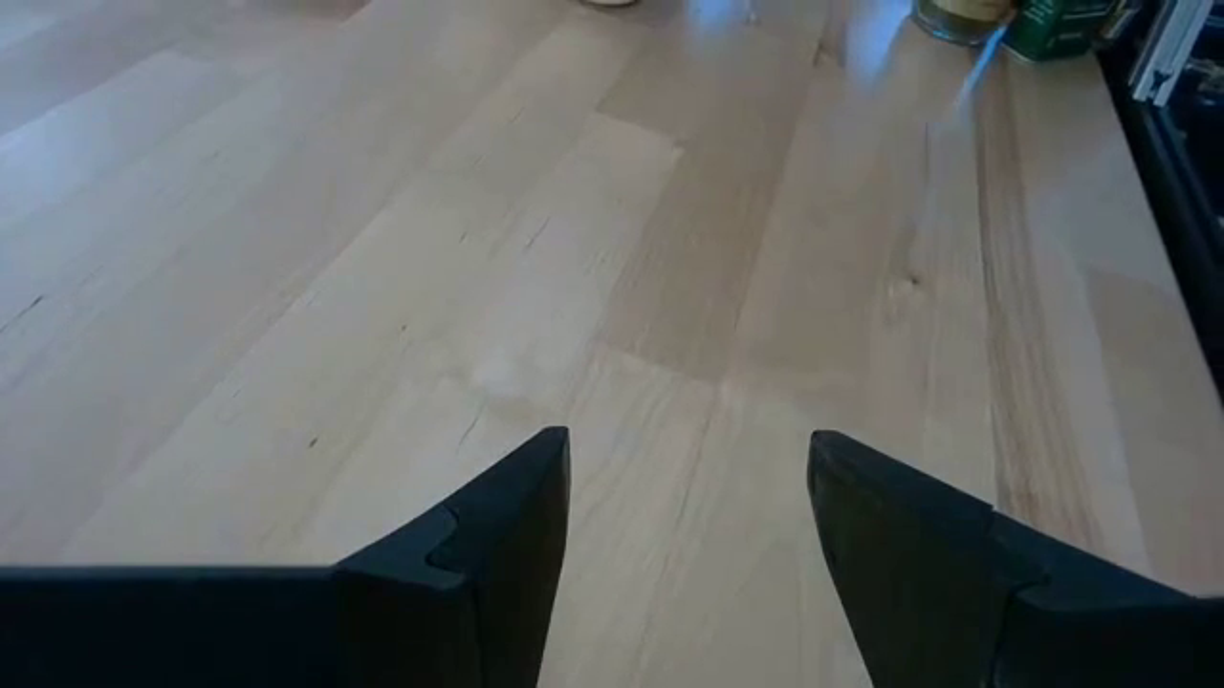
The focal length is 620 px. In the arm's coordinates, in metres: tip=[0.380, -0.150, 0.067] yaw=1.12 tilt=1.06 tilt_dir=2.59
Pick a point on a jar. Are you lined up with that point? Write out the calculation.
Jar: pixel (966, 29)
Spot straight below the gripper: (611, 592)
Error right in the image ≈ 0.224 m
Error up in the image ≈ 0.362 m
Image right, in the arm's axes = (cos(yaw), sin(yaw)) = (cos(1.12), sin(1.12)) = (0.436, 0.900)
Image up, in the arm's axes = (-sin(yaw), cos(yaw)) = (-0.900, 0.436)
Move = error right × image right + error up × image up = 0.224 × (0.436, 0.900) + 0.362 × (-0.900, 0.436) = (-0.228, 0.359) m
New position = tip + move = (0.380, -0.150) + (-0.228, 0.359) = (0.152, 0.209) m
Length of the move = √((-0.228)² + 0.359²) = 0.425 m
Lined up (within 0.02 m)? 0.425 ≥ 0.02, so no
